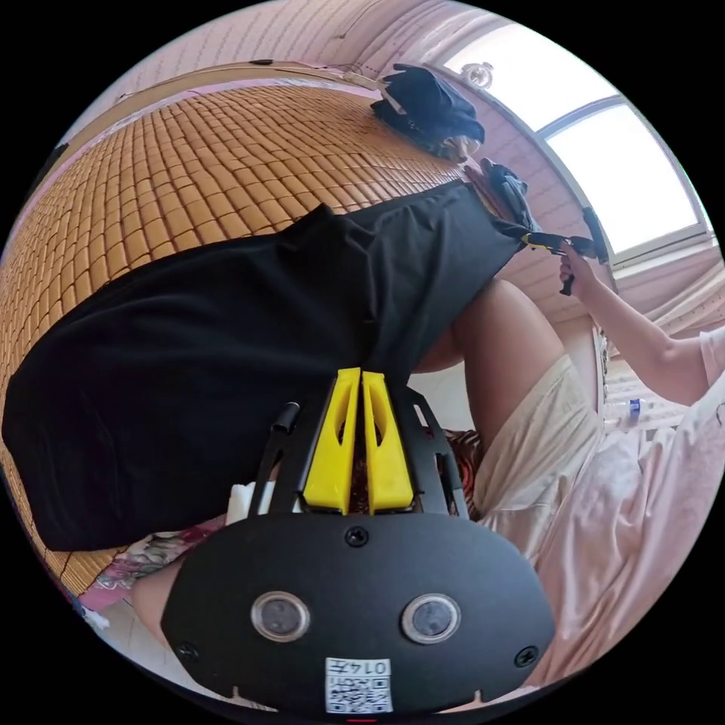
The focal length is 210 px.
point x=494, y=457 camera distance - 27.6 centimetres
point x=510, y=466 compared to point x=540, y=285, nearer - point x=510, y=466
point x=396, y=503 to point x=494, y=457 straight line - 30.1 centimetres
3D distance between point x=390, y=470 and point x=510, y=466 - 29.1 centimetres
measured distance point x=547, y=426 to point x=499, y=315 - 22.5 centimetres
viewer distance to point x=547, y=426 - 23.2 centimetres
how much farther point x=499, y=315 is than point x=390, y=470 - 28.8 centimetres
